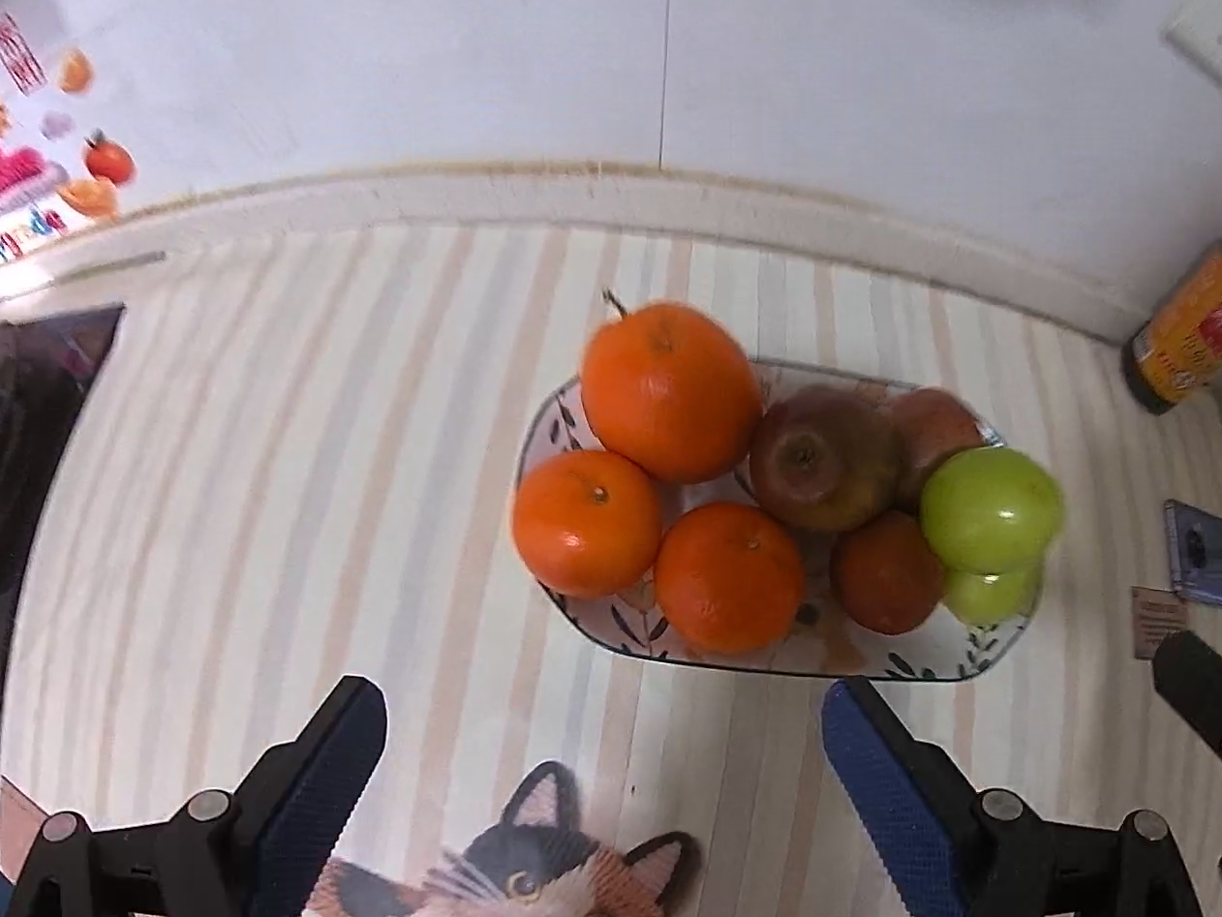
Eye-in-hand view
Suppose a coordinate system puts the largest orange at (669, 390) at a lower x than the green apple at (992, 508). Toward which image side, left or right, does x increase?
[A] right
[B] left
[A]
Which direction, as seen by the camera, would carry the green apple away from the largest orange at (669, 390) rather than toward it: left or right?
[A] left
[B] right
[B]
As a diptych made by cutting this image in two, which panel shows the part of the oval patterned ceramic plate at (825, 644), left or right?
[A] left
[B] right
[B]
